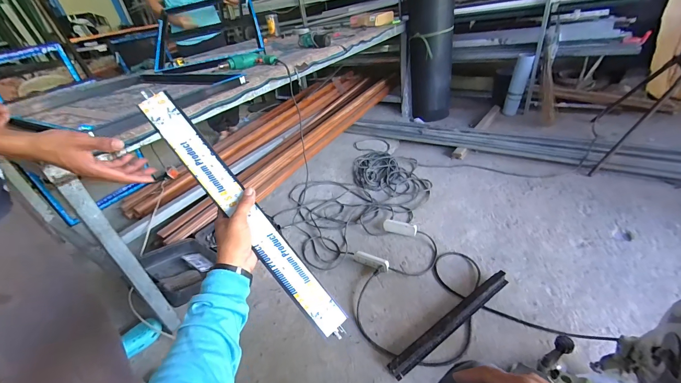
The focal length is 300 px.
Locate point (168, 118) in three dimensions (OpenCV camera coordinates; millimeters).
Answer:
(-299, -127, 515)

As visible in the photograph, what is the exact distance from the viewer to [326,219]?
1.594 meters

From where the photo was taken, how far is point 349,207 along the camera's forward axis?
1661 millimetres

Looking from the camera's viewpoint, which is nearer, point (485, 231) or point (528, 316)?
point (528, 316)

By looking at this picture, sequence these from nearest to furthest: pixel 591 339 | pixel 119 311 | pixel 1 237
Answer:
pixel 1 237, pixel 591 339, pixel 119 311

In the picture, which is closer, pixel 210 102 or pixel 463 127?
pixel 210 102

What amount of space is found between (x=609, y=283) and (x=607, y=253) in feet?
0.600

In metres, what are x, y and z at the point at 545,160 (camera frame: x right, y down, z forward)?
(1.263, -0.188, 1.827)

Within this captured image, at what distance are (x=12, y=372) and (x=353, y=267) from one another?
0.996 m

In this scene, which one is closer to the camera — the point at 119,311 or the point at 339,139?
the point at 119,311

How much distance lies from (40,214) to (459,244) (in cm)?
220.8

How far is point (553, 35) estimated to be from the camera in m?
2.040

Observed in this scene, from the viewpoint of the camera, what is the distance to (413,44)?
2.354 metres

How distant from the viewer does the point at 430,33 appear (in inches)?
85.13

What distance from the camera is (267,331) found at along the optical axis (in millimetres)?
1100

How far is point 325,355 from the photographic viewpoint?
989 millimetres

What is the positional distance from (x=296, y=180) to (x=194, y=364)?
1630mm

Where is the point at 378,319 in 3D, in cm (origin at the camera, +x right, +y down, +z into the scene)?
(14.0, 46.6, 107.8)

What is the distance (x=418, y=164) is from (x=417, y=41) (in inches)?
40.35

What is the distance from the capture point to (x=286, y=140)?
225.7 centimetres

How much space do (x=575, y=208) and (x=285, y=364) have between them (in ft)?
4.884

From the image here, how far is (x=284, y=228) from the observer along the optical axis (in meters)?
1.561

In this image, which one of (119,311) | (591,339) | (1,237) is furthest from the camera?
(119,311)
